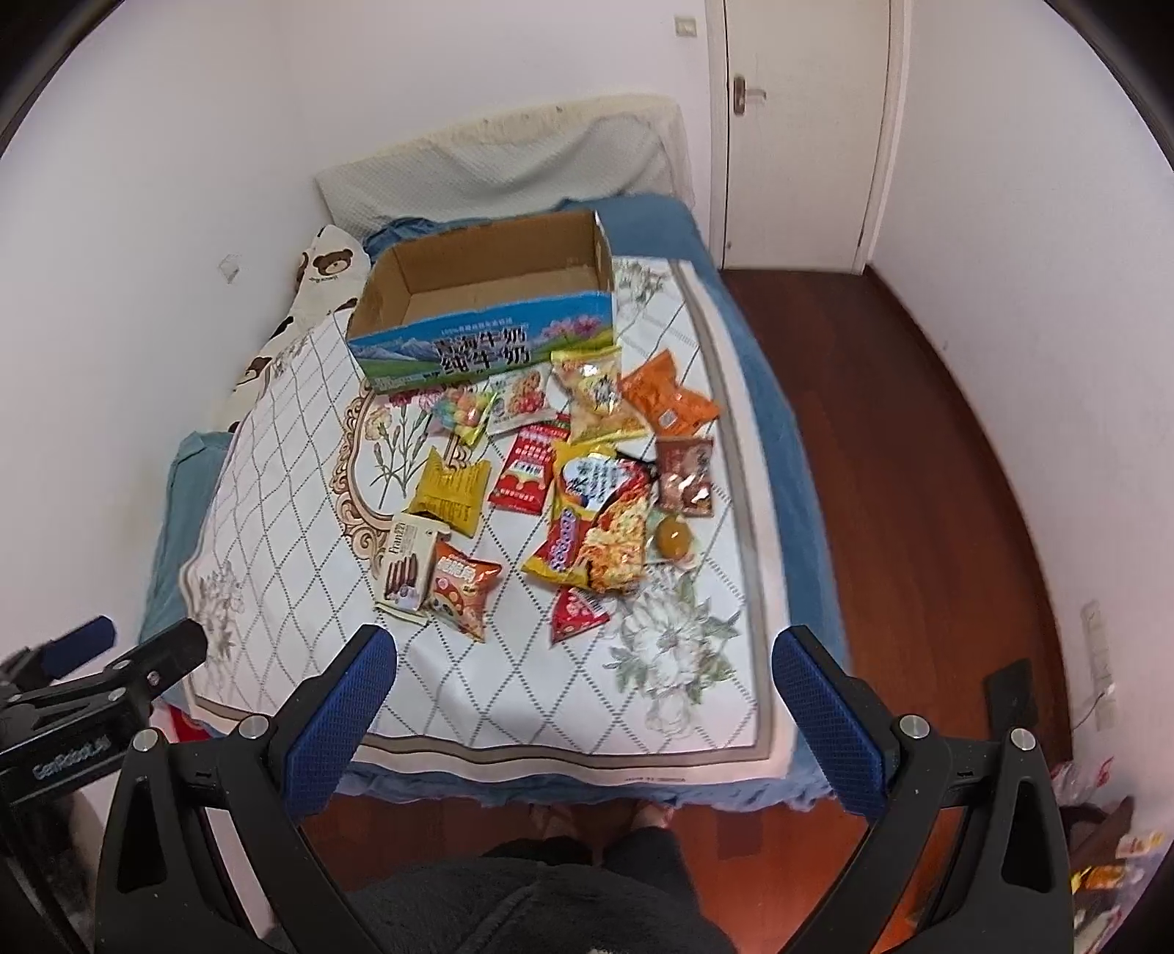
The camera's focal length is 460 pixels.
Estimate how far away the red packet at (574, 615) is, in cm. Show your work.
Real span: about 4.4 cm
Edge pixels: (563, 587), (581, 632)
Span in pixels = sqrt((581 - 563)^2 + (632 - 587)^2) = 48 px
Depth = focal length * real span / span in pixels = 460 * 4.4 / 48 = 42.2 cm
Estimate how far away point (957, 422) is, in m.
1.283
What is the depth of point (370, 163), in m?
1.255
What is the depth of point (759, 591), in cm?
41.6
